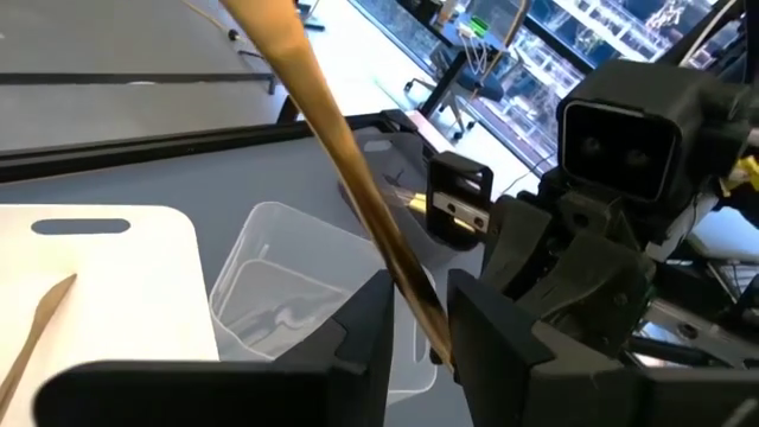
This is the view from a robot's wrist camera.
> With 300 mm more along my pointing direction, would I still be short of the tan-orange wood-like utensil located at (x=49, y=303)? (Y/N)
N
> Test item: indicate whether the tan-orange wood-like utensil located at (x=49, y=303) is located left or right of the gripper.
left
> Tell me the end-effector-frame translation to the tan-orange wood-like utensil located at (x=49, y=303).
262 mm to the left, 103 mm down, 150 mm forward
